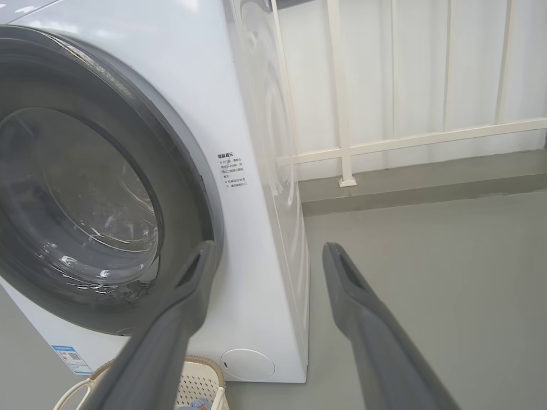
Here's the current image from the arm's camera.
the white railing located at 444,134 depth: 119 cm
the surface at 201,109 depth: 34 cm
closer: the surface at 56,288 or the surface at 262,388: the surface at 56,288
